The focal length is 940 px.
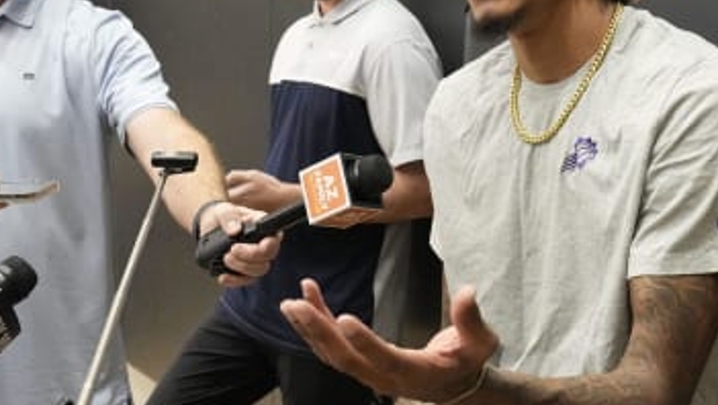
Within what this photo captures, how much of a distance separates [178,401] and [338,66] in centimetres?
90

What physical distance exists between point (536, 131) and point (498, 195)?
0.11m

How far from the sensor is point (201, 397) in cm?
228

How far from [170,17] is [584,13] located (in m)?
2.18

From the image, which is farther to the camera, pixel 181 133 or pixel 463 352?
pixel 181 133

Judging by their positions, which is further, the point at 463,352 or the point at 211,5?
the point at 211,5

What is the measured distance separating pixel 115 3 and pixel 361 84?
6.36 feet

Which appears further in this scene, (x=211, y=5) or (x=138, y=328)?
(x=138, y=328)

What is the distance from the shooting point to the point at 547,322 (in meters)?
1.27

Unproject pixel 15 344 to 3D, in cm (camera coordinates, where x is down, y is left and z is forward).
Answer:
(24, 59, 161)

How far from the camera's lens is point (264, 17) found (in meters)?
2.76

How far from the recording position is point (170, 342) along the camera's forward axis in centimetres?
333

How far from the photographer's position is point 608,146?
4.07ft

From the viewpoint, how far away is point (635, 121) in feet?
3.98

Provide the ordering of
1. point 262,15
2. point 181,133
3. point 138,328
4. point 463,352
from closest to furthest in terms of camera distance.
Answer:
1. point 463,352
2. point 181,133
3. point 262,15
4. point 138,328

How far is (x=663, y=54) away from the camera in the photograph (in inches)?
49.3

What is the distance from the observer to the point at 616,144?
4.04 ft

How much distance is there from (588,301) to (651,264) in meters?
0.12

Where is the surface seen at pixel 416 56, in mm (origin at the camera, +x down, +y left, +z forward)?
(-314, -122, 1994)

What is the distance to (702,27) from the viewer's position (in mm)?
1552

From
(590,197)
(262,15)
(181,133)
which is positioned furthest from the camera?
(262,15)

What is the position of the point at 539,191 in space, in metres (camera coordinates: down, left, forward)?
(-0.02, -0.25, 1.31)

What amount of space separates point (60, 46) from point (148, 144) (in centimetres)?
28
